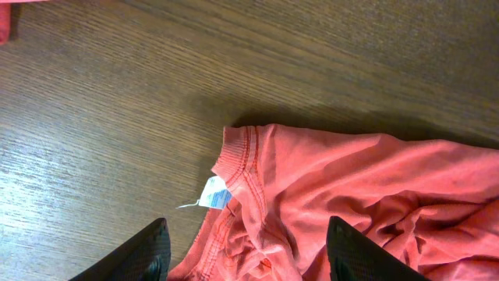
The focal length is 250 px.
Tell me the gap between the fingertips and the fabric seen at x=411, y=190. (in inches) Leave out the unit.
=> 6.4
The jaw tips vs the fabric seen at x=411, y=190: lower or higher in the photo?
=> lower
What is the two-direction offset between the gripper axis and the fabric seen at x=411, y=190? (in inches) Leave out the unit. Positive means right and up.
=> [5.0, -1.9]
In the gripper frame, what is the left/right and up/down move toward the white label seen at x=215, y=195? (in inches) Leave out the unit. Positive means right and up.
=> [-1.0, -2.1]
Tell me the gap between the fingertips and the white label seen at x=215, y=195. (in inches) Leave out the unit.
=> 4.2
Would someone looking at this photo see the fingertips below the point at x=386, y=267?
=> no
